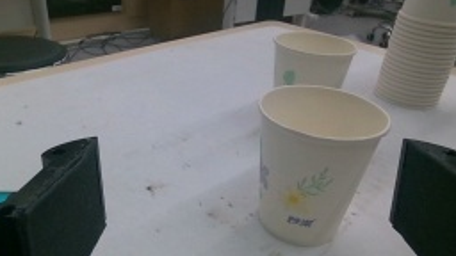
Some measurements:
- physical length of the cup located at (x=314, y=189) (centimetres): 10
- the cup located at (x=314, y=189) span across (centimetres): 6
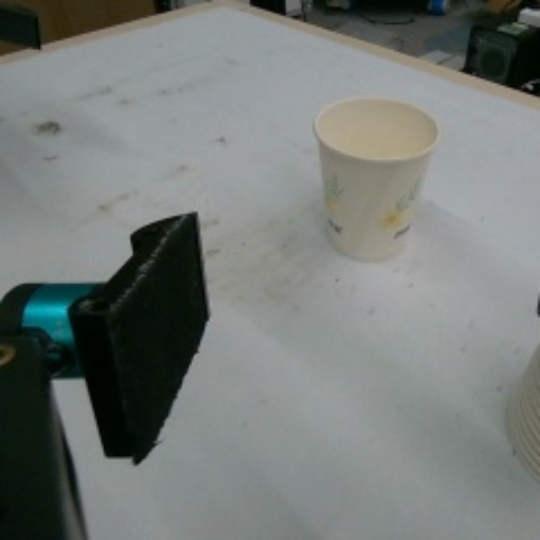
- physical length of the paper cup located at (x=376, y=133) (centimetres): 10
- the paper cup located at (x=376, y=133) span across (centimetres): 6
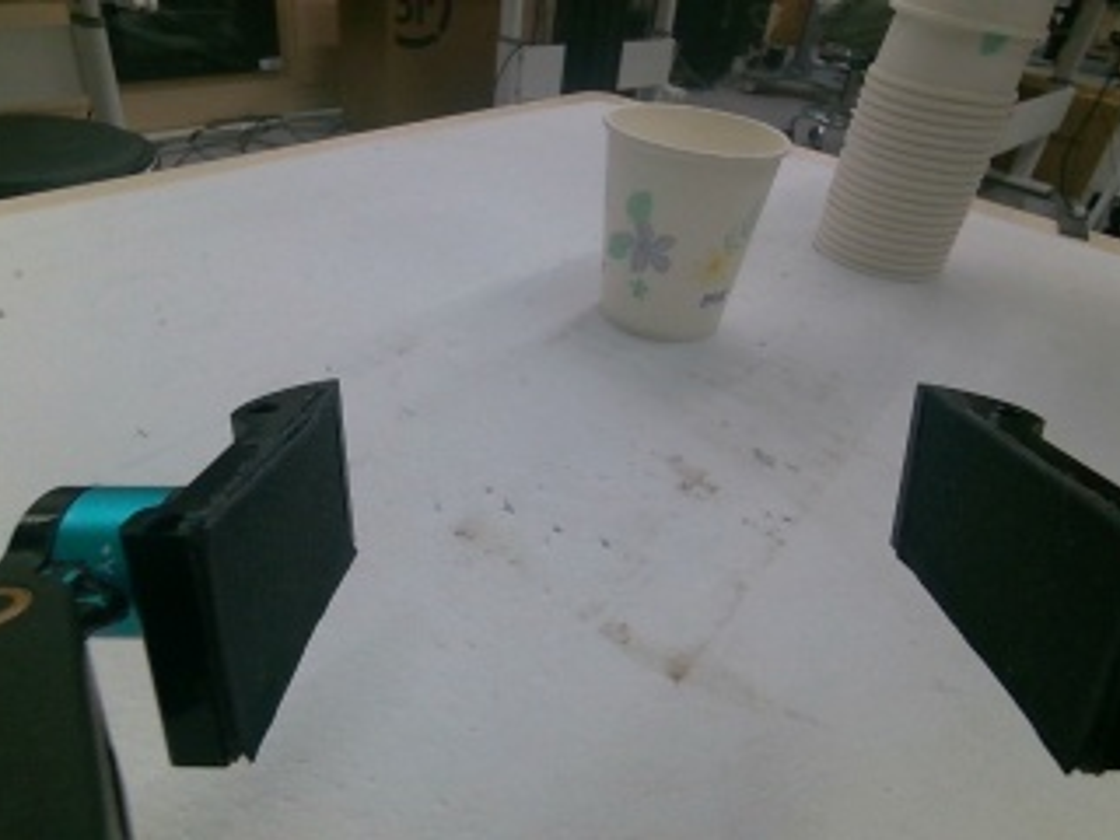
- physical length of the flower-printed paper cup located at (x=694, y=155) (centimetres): 10
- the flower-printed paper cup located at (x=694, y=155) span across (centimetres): 6
